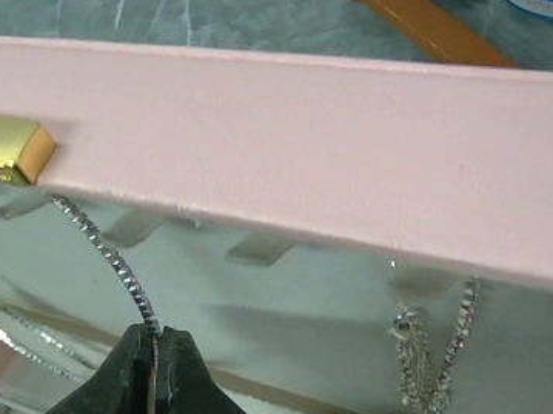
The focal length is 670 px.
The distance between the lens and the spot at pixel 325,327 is 5.9 inches.
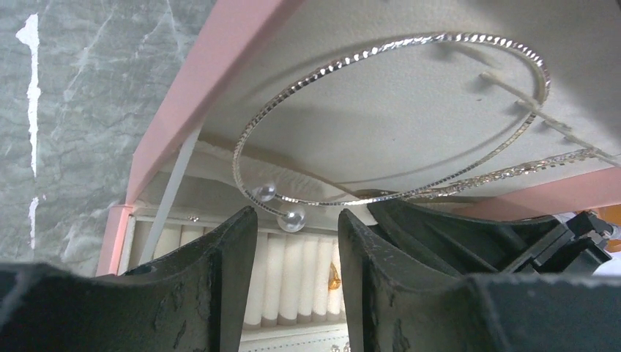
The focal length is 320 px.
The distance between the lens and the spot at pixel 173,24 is 9.7 inches.
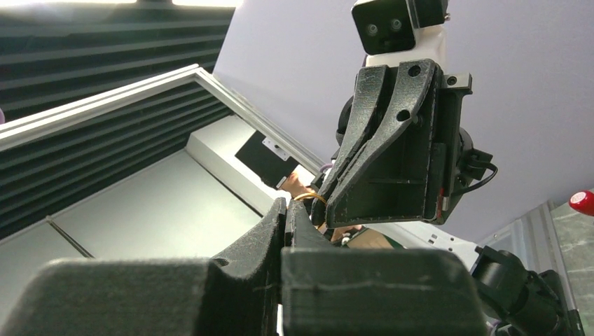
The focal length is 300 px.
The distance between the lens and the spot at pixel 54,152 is 108.0 inches.
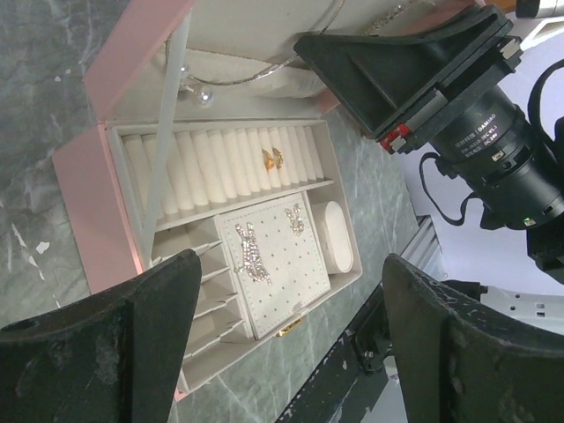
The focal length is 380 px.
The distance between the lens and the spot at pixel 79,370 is 2.8 inches.
